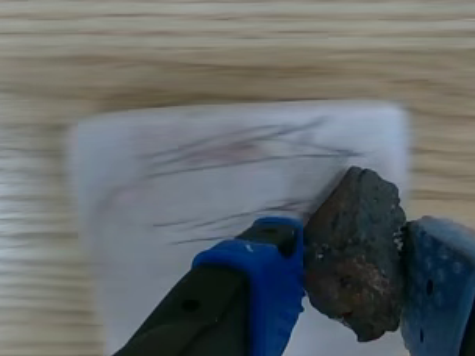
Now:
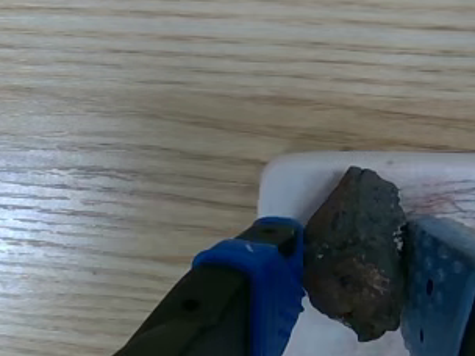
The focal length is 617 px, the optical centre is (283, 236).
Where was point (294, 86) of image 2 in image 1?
[94, 44]
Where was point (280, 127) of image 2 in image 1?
[87, 88]
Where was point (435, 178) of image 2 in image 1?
[239, 127]
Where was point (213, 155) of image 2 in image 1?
[22, 123]
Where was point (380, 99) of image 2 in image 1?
[183, 51]
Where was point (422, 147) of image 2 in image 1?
[233, 99]
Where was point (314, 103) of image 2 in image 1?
[118, 61]
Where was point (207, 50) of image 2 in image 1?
out of view
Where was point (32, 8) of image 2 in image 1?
out of view
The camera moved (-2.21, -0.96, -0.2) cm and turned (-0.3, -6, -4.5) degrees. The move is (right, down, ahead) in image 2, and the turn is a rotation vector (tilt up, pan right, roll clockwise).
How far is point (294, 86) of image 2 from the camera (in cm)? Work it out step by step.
Match in image 1: (94, 44)
Lens distortion: small
Without the rotation = (94, 44) rotated by (0.3, 6, 4.5) degrees = (178, 34)
Parallax in x = 178 - 294 = -116 px
Pixels from centre = 178 - 283 = -105 px
Depth = (focal length · move right - pixels from centre · move ahead) / parallax = (617 · (-2.21) - (-105) · (-0.2)) / (-116) = (-1363.57 - 21) / (-116) = -1384.57 / (-116) = 11.9 cm
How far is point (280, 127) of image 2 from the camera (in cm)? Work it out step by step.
Match in image 1: (87, 88)
Lens distortion: small
Without the rotation = (87, 88) rotated by (0.3, 6, 4.5) degrees = (168, 76)
Parallax in x = 168 - 280 = -112 px
Pixels from centre = 168 - 283 = -115 px
Depth = (focal length · move right - pixels from centre · move ahead) / parallax = (617 · (-2.21) - (-115) · (-0.2)) / (-112) = (-1363.57 - 23) / (-112) = -1386.57 / (-112) = 12.4 cm
